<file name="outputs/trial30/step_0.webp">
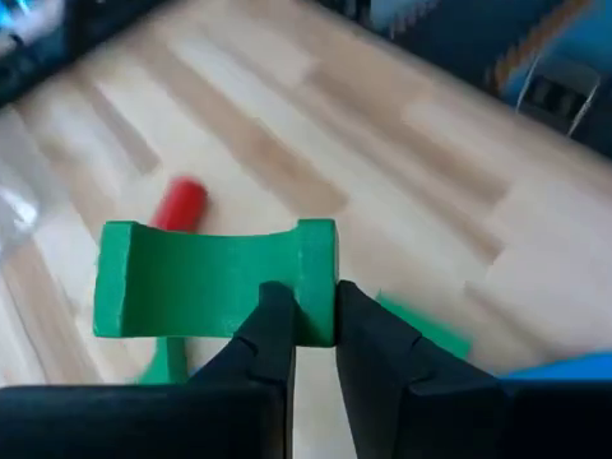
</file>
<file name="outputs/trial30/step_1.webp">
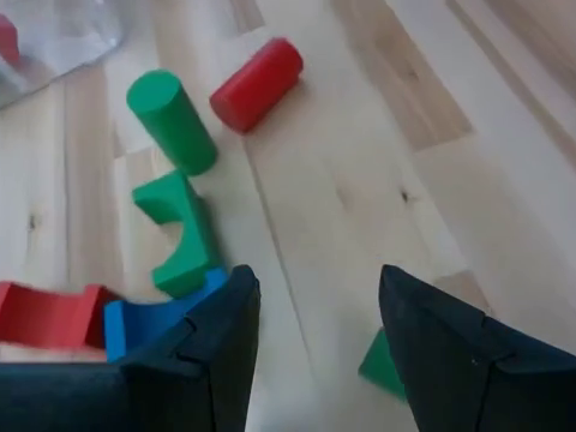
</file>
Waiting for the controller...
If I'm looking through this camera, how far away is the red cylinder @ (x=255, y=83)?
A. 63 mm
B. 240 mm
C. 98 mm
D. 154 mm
B
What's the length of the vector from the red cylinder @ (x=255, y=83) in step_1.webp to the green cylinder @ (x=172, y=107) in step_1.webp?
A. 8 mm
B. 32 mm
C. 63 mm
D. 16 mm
C
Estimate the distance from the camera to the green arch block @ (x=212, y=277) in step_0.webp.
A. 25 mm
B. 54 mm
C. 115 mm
C
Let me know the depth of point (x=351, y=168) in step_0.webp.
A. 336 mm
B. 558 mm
A
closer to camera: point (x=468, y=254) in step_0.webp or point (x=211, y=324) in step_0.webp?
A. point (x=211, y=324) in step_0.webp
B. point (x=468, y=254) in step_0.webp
A
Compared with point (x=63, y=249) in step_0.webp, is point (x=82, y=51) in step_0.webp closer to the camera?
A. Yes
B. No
B
